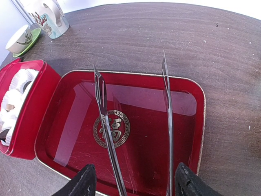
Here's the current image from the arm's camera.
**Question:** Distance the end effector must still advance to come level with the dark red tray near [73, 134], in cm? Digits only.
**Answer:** 9.2

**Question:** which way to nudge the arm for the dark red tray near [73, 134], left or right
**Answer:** left

